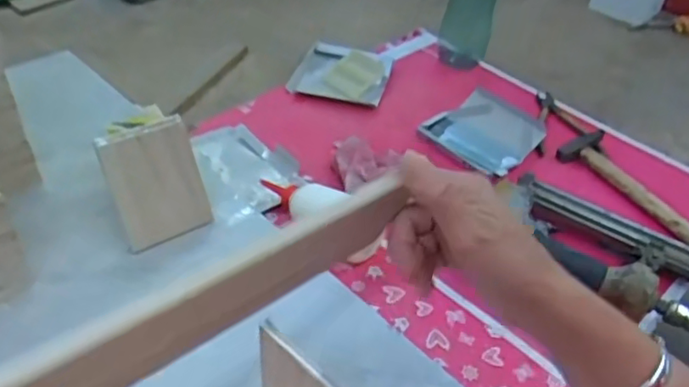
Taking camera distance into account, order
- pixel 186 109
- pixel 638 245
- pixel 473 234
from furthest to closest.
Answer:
pixel 186 109, pixel 638 245, pixel 473 234

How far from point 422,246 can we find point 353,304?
7.30 inches

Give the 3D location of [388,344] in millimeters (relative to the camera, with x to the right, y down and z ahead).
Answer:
(40, 137, 551)

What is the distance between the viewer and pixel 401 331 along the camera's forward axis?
1.897 ft

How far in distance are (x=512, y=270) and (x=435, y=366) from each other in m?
0.23

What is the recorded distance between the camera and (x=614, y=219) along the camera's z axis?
2.222ft

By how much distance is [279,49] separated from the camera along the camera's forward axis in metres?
0.95

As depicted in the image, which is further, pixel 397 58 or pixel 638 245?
pixel 397 58

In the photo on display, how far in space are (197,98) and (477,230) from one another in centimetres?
61.2

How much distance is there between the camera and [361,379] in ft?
1.68

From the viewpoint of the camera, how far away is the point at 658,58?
3.491ft

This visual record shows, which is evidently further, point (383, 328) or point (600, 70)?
point (600, 70)

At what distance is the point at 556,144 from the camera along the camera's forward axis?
2.668 ft

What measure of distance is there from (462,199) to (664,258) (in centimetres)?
38.1

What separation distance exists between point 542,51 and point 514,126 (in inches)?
9.02

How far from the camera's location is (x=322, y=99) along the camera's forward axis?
2.845ft

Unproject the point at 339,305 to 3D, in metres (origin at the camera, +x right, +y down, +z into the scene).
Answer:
(-0.004, 0.103, 0.559)

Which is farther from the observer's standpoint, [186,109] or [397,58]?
[397,58]

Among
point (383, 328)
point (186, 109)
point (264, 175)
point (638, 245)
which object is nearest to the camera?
point (383, 328)

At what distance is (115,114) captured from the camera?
0.79 meters

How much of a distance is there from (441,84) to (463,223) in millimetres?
692

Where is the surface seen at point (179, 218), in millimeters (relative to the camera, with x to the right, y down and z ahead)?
(-167, 25, 615)

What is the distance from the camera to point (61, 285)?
0.57 m
